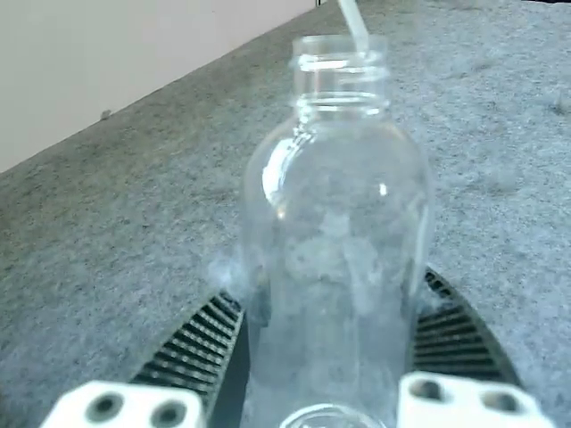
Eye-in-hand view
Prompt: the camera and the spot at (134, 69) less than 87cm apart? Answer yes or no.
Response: Yes

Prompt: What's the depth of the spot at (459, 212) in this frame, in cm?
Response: The depth is 27.2cm.

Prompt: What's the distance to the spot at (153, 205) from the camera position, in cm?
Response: Around 32.9cm.

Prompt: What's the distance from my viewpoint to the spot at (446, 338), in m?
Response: It's roughly 0.093m from the lens.

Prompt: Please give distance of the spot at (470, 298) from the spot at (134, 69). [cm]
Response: 42.4cm or so.

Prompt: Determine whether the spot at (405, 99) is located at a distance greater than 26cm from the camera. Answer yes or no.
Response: Yes

